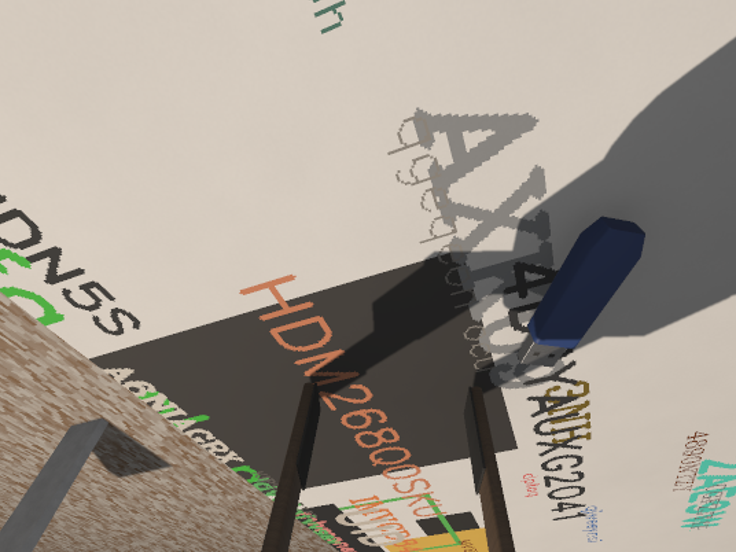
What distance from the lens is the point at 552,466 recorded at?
18.3 centimetres

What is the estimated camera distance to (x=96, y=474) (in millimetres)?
1693

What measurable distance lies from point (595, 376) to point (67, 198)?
17.3 cm

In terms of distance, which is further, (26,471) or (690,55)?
(26,471)

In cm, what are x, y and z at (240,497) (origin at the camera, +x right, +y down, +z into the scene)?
(-58.1, 103.1, 181.8)

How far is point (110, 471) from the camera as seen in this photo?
5.501 ft

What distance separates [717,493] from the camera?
19.9 cm

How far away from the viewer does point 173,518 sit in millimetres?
1968

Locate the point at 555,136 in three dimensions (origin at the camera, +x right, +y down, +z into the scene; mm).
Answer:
(43, -32, 90)

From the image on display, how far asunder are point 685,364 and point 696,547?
0.224 meters

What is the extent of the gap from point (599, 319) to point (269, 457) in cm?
15.1

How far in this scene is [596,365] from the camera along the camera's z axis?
13.7 centimetres

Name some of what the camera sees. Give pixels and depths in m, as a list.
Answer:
- USB stick (581, 289): 0.105 m

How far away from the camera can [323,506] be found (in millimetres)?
213

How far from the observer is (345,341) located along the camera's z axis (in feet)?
0.436

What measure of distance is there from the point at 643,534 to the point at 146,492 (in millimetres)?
2105
